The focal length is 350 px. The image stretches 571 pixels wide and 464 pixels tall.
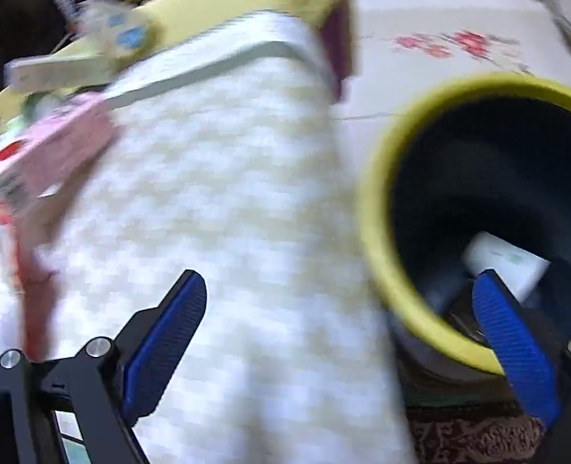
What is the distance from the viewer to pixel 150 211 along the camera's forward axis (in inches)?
8.40

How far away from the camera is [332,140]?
22.4cm

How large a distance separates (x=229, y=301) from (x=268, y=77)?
6.19 inches

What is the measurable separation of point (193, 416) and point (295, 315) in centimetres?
7.3

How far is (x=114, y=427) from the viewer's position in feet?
0.179

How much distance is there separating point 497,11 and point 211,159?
127.9 centimetres

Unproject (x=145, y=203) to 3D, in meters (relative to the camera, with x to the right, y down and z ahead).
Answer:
(-0.093, -0.016, 0.218)

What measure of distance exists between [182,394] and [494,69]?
3.424 ft

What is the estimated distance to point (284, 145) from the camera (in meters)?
0.200

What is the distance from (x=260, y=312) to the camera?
0.531 ft

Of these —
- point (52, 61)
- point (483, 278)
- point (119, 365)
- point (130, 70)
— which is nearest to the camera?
point (119, 365)

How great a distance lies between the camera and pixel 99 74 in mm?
302

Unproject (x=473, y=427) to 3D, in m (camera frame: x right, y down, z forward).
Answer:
(0.394, 0.460, 0.619)

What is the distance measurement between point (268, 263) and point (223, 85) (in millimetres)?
151

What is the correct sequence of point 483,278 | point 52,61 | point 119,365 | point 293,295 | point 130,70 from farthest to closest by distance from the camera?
point 130,70
point 52,61
point 293,295
point 483,278
point 119,365

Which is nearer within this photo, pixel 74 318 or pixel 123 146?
pixel 74 318

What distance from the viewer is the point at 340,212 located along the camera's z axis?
19.8cm

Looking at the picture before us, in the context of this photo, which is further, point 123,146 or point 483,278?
point 123,146

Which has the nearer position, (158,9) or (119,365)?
(119,365)

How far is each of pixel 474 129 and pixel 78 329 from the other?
0.332 metres

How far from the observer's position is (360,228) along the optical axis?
208 mm

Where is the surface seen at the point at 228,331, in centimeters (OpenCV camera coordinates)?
(-2.8, 4.8, 16.3)

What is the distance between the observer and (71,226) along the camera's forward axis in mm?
236
